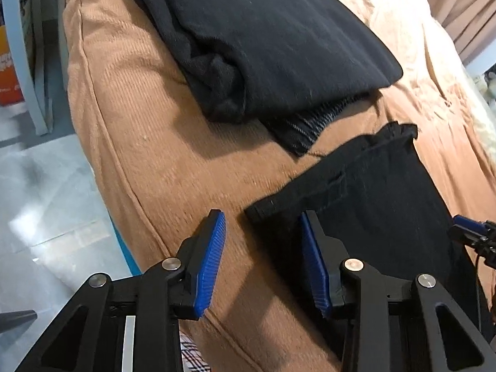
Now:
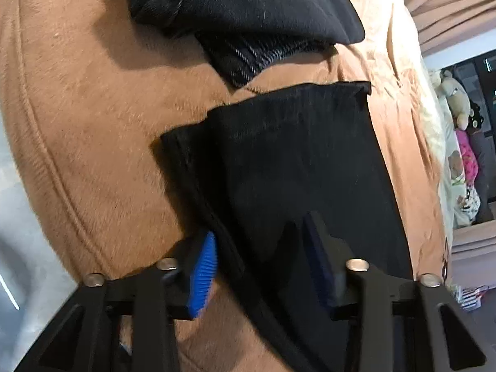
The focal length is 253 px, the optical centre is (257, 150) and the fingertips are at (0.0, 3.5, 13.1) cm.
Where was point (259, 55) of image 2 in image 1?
[313, 124]
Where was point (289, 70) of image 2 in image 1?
[342, 126]
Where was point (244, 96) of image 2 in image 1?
[308, 161]
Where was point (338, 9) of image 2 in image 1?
[372, 54]
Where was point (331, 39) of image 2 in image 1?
[373, 88]
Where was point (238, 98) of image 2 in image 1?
[302, 165]
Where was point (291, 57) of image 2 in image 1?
[342, 114]
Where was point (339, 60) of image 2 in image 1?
[385, 102]
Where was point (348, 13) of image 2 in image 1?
[383, 55]
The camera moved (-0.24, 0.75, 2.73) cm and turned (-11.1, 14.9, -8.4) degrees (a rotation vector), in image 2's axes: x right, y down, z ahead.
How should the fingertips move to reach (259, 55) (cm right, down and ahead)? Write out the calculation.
Same point in image 1: (313, 124)
Lens distortion: too large to triangulate
Depth ≈ 14.0 cm
Right of the camera ≈ 0.1 cm
Down from the camera ≈ -5.5 cm
From the fingertips = (right, down, depth) - fingertips = (0.1, -5.5, 14.0) - (0.0, 3.5, 13.1) = (0.1, -9.0, 0.9) cm
Between the fingers? no
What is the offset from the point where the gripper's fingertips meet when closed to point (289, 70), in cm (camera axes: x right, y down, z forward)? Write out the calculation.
Same point in image 1: (342, 126)
Lens distortion: too large to triangulate
Depth ≈ 20.6 cm
Right of the camera ≈ 2.7 cm
Down from the camera ≈ -6.8 cm
From the fingertips = (right, down, depth) - fingertips = (2.7, -6.8, 20.6) - (0.0, 3.5, 13.1) = (2.7, -10.3, 7.5) cm
Between the fingers? no
